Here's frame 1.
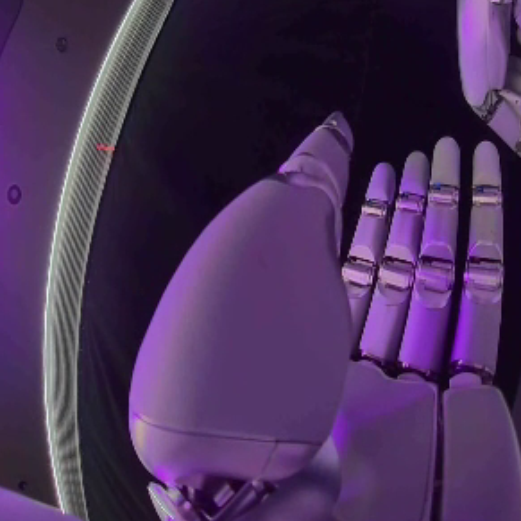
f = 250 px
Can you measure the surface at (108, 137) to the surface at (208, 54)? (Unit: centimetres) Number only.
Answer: 64.8
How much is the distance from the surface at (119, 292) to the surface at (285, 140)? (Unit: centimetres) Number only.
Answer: 82.2
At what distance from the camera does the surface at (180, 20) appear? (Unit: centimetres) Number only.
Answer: 110.0
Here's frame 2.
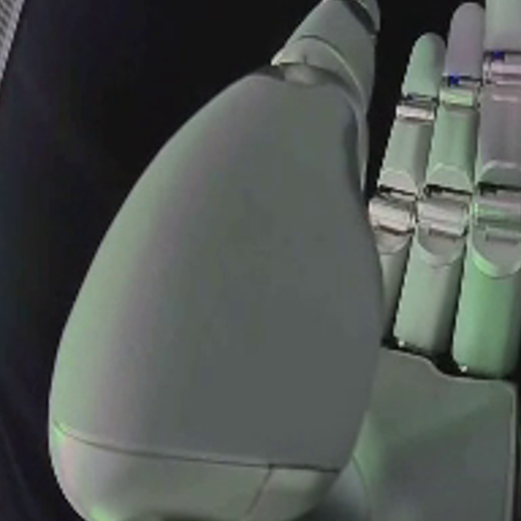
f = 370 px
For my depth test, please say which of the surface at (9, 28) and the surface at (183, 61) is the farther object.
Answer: surface at (9, 28)
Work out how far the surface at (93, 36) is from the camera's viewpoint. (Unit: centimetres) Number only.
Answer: 86.0
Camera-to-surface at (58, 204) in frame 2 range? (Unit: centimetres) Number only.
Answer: 86.2
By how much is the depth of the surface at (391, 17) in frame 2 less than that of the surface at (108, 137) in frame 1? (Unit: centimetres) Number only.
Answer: 58.0
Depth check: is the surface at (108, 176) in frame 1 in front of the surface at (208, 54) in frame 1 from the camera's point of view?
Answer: No
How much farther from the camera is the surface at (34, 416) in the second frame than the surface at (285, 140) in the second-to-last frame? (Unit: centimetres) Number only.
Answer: 19.4
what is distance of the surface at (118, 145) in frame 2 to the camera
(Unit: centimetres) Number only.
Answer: 78.5
